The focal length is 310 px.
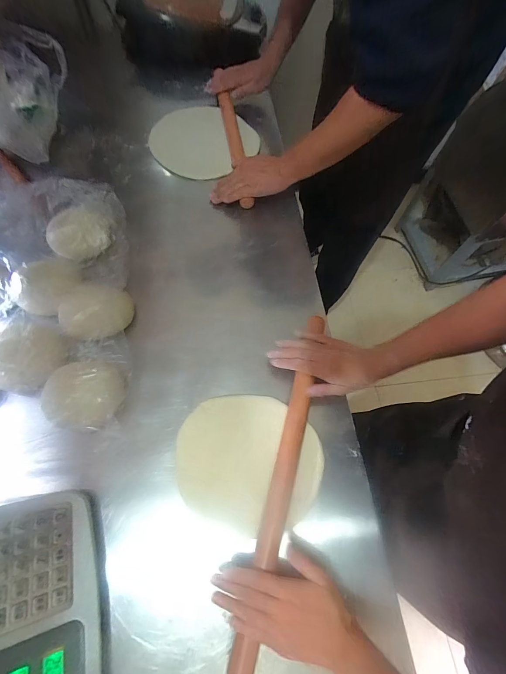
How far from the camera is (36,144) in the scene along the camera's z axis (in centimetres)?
58.0

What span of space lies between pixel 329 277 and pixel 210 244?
62.4 centimetres

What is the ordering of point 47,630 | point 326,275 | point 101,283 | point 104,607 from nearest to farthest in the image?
point 47,630, point 104,607, point 101,283, point 326,275

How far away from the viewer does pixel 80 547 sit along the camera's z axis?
40.7cm

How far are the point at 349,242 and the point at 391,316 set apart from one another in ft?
2.257

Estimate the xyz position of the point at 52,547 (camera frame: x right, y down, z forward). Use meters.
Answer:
(-0.253, 0.266, 0.389)

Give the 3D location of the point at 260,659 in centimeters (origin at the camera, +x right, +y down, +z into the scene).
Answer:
(1.0, 40.3, 38.5)

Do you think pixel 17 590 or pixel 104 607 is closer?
pixel 17 590

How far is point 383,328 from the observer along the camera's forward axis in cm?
155.4

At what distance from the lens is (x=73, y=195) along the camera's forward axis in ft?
1.945

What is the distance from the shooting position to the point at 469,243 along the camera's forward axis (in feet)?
4.054

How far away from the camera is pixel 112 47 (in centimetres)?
100.7

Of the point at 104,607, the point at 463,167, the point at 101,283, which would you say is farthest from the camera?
the point at 463,167

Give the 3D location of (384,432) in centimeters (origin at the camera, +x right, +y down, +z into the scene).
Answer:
(24.2, 17.6, 57.0)

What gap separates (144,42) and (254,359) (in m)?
0.939

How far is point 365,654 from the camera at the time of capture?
0.319 metres

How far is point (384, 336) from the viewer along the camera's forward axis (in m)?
1.542

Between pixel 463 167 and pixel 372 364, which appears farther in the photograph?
pixel 463 167

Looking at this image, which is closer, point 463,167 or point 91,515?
point 91,515

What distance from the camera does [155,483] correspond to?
0.473 m

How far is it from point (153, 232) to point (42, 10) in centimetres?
108.0

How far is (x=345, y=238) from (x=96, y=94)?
1171mm

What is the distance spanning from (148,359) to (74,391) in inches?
5.08
